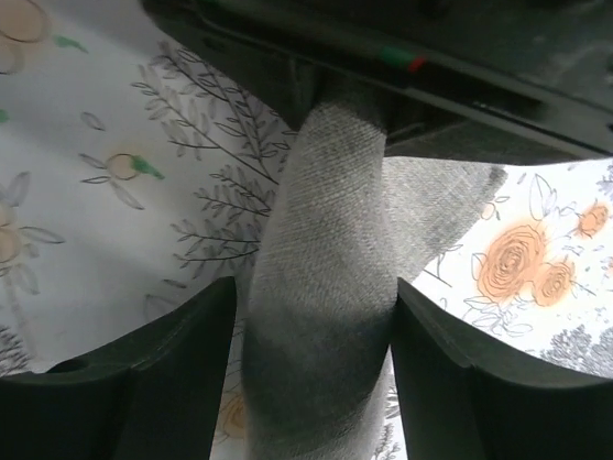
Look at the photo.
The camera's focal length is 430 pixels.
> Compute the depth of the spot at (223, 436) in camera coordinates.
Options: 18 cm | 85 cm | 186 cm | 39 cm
18 cm
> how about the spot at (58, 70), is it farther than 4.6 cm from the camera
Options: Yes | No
Yes
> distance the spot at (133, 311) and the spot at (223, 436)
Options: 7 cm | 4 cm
7 cm
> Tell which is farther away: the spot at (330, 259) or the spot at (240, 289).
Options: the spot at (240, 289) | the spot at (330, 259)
the spot at (240, 289)
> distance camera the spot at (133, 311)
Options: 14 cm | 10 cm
14 cm
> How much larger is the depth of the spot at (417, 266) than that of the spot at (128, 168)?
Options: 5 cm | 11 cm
5 cm
